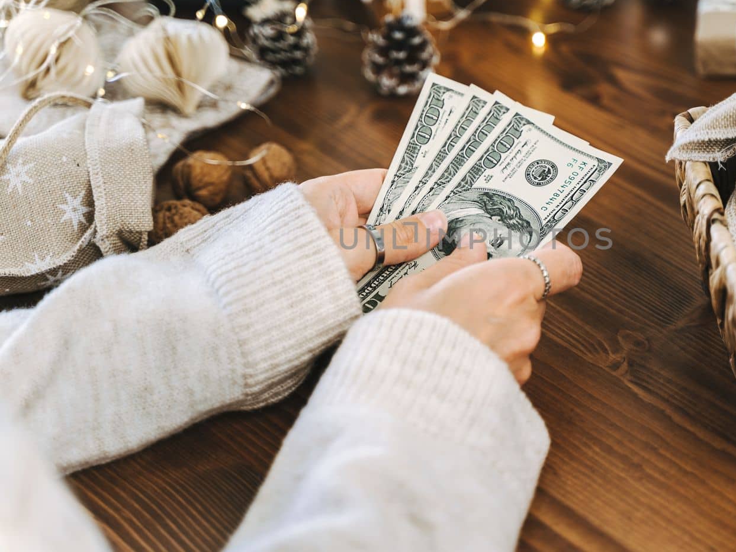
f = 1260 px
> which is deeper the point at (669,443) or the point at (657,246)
point at (657,246)
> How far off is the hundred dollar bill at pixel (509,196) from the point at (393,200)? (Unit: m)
0.07
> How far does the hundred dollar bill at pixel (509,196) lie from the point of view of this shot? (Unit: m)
0.73
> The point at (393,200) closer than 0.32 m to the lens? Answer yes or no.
No
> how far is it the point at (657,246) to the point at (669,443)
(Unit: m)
0.14
